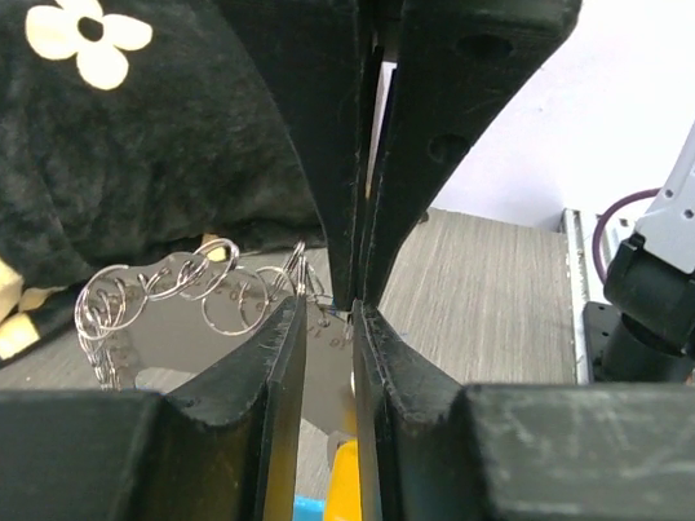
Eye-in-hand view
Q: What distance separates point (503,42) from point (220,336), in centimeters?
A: 13.8 centimeters
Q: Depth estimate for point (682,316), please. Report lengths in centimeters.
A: 34.5 centimeters
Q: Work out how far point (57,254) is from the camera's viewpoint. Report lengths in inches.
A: 16.2 inches
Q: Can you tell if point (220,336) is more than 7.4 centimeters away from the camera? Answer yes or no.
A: Yes
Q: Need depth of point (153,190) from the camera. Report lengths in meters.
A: 0.463 meters
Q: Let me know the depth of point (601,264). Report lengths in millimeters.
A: 573 millimeters
